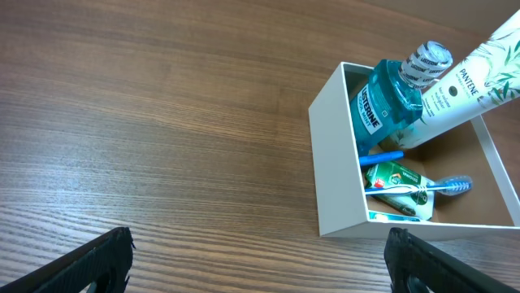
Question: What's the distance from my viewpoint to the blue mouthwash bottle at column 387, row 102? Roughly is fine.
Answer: 27 centimeters

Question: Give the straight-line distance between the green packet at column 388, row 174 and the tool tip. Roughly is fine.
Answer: 30 centimeters

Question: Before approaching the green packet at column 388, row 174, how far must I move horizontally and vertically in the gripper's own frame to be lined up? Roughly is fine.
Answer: right 17 centimeters / down 11 centimeters

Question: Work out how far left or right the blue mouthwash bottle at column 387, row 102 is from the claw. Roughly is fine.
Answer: right 13 centimeters

